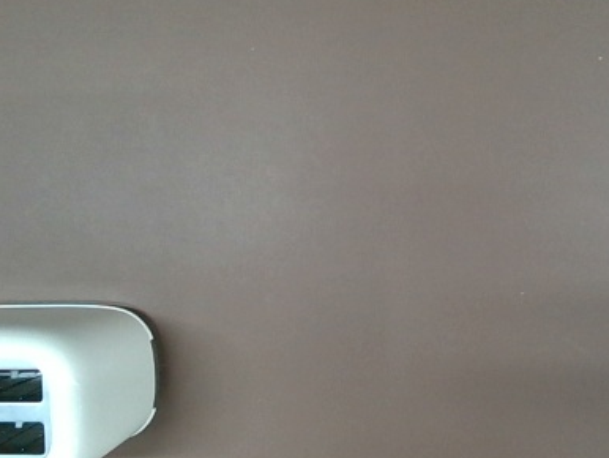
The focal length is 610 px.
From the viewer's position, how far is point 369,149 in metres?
0.62

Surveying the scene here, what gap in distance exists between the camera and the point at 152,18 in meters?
0.65

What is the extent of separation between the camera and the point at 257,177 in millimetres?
633

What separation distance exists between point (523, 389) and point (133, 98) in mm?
493

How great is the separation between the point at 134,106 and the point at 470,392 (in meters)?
0.45

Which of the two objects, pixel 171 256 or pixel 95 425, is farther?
pixel 171 256

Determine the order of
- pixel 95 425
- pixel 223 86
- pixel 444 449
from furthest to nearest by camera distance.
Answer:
pixel 223 86 > pixel 444 449 > pixel 95 425

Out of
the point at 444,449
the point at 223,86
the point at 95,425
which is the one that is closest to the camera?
the point at 95,425

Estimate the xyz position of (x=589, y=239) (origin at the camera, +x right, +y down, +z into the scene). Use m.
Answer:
(0.285, 0.009, 0.584)

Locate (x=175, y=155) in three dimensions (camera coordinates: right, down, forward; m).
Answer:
(-0.128, -0.073, 0.645)

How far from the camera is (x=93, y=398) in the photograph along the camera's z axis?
509 millimetres

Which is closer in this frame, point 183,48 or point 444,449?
point 444,449

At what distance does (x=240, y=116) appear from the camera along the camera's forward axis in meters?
0.64

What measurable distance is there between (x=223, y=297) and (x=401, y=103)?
0.873ft

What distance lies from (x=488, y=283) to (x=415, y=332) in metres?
0.09

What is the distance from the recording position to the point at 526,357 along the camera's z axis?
0.59 m

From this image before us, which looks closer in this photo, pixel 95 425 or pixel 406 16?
pixel 95 425

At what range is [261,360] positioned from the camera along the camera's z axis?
62.9 centimetres

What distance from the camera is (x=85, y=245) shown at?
2.154 feet

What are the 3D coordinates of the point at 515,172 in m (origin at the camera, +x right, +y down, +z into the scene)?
(0.210, -0.056, 0.596)

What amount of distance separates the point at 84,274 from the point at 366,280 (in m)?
0.29

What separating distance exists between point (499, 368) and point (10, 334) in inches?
17.33

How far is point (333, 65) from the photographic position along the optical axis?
0.62 metres
